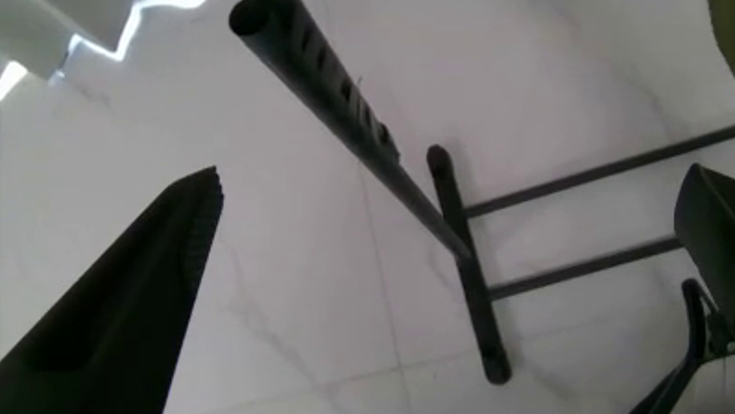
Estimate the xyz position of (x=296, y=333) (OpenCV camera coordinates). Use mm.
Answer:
(-122, 223, 1067)

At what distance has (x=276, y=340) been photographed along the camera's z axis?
1074 mm

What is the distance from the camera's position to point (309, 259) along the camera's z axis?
109.6 cm

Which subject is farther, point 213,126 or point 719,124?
point 213,126

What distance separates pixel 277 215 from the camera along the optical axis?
113.8cm

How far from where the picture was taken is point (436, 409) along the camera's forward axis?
96.1cm

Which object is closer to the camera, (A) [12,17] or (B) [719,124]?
(B) [719,124]

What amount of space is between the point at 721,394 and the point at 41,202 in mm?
1321

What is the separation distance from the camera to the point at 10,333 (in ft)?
4.081

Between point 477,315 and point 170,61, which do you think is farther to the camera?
point 170,61

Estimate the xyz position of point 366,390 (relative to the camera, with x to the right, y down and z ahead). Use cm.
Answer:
(0.1, 30.7, 100.3)

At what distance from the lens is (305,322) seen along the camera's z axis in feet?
3.504

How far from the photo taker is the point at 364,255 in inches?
41.99

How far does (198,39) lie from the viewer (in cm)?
129.4

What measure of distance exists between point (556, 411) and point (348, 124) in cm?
66.2

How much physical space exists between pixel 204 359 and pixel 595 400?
0.676 m

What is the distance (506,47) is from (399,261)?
44.0 cm

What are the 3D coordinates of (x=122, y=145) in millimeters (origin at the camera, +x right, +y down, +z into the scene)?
(-511, -130, 1286)

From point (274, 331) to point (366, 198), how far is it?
289 mm

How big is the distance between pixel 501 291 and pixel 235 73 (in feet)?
2.292

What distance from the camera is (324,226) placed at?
1105 millimetres
